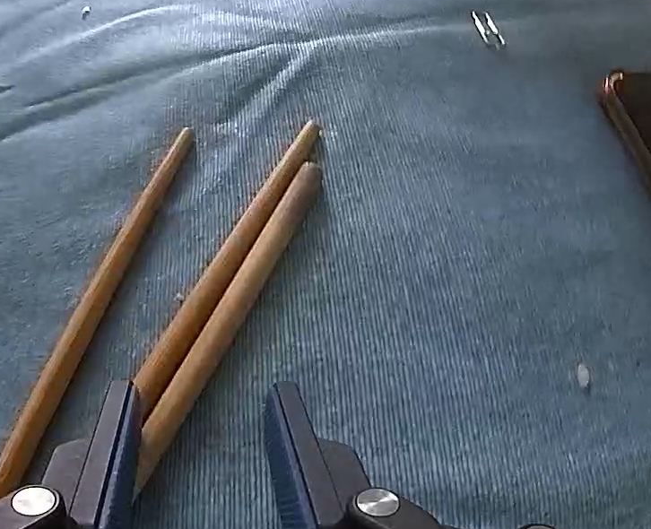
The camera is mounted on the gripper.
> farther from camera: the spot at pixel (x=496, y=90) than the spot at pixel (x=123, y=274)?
Yes.
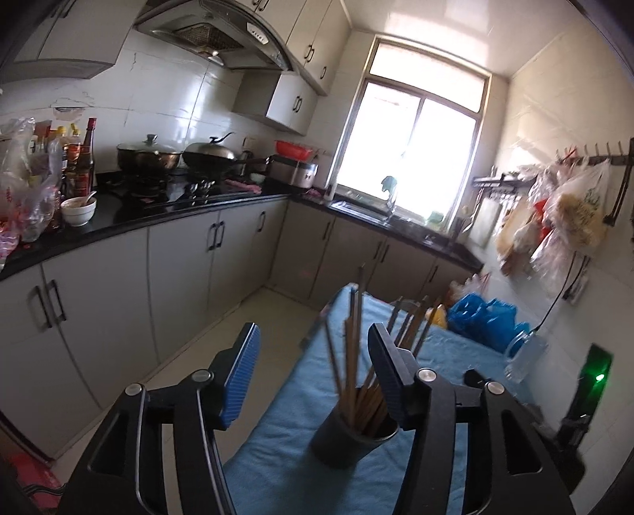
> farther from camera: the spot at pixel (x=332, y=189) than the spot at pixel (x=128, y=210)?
Yes.
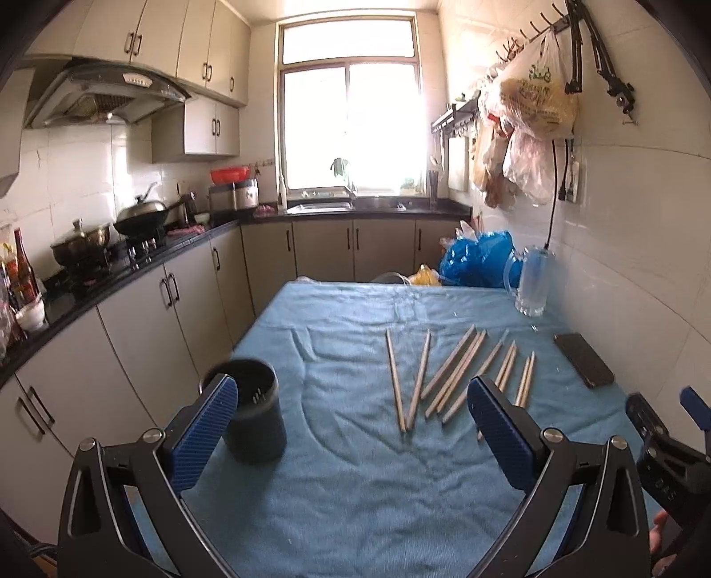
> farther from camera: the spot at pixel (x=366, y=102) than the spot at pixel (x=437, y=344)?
Yes.
